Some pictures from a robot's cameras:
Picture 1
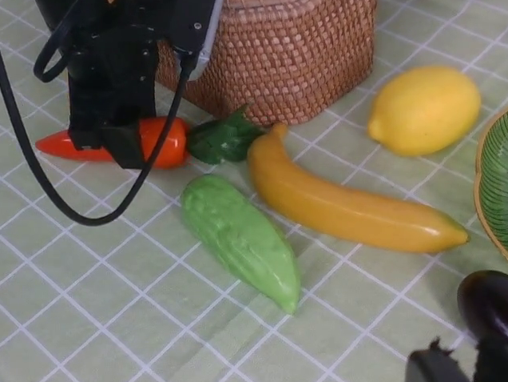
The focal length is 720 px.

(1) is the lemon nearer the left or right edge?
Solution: Right
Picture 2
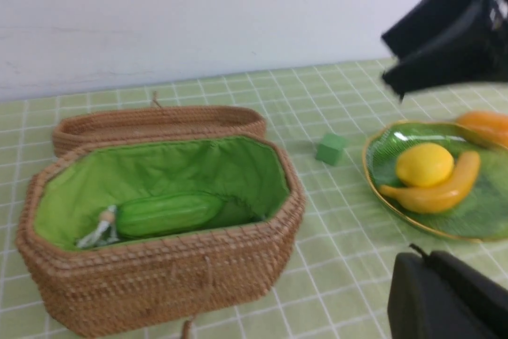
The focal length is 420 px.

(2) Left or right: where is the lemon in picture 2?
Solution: Right
